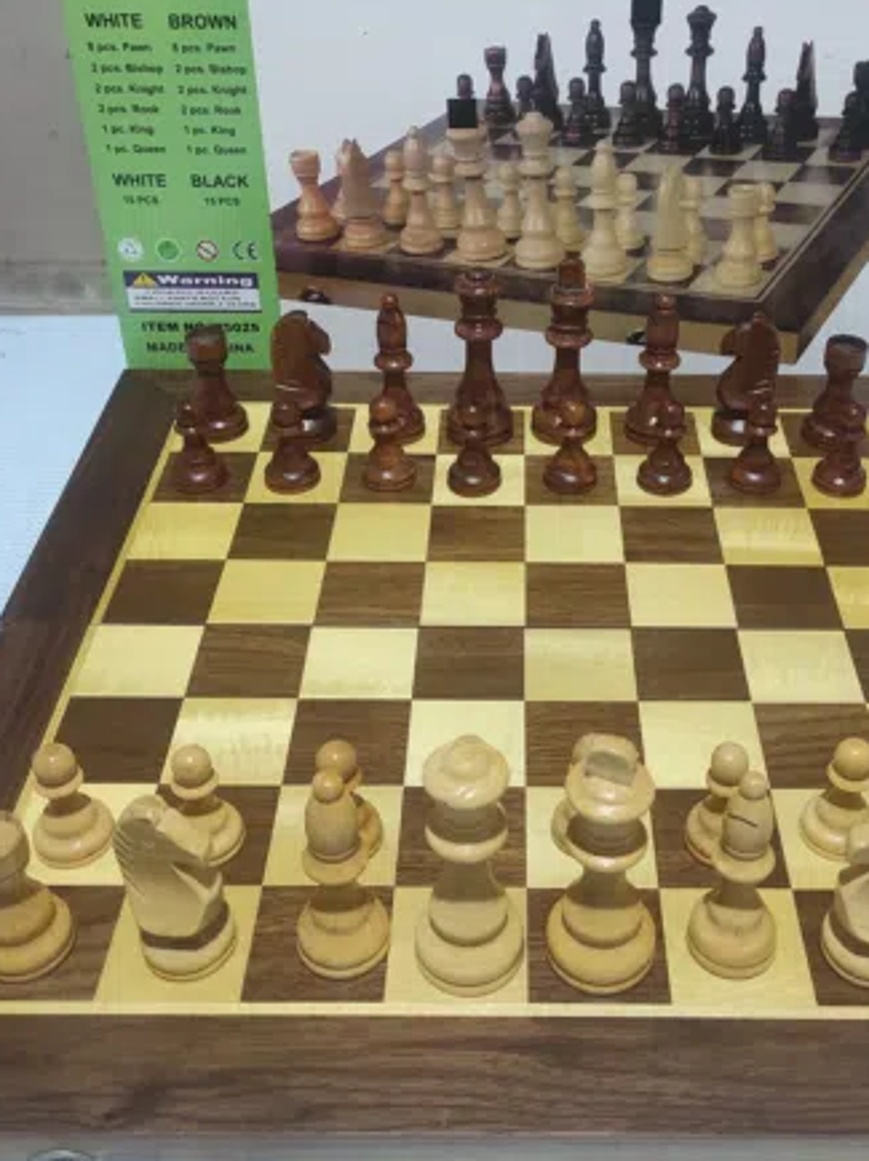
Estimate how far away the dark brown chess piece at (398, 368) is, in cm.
68.3
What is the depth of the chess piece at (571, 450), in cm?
64.9
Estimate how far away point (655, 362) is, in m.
0.668
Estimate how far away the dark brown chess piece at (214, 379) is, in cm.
69.0
